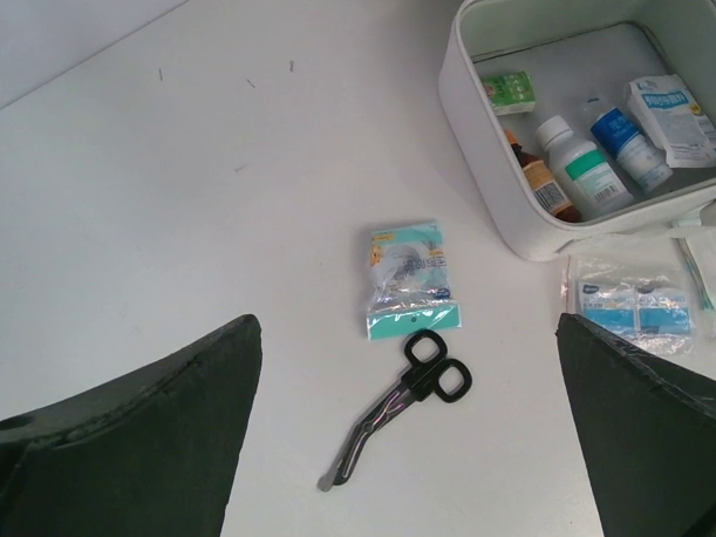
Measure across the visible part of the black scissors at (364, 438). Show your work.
Actual size ≈ 13.9 cm
Endpoints: (317, 486), (446, 357)
Apparent size = √((446 - 317)² + (486 - 357)²) = 182 px
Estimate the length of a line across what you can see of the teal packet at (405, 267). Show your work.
Actual size ≈ 8.7 cm
Endpoints: (399, 227), (415, 330)
Apparent size = √((415 - 399)² + (330 - 227)²) = 104 px
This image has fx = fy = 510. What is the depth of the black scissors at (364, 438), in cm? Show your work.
Distance from the camera = focal length × actual size / apparent size = 510 × 13.9 / 182 = 39.0 cm
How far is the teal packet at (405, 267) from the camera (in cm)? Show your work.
Distance from the camera = focal length × actual size / apparent size = 510 × 8.7 / 104 = 42.7 cm
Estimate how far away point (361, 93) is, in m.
0.479
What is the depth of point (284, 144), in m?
0.455
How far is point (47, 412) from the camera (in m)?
0.082
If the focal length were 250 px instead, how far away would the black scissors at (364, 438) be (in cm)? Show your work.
Distance from the camera = focal length × actual size / apparent size = 250 × 13.9 / 182 = 19.1 cm
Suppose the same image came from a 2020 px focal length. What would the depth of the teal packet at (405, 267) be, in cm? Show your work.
Distance from the camera = focal length × actual size / apparent size = 2020 × 8.7 / 104 = 169.0 cm
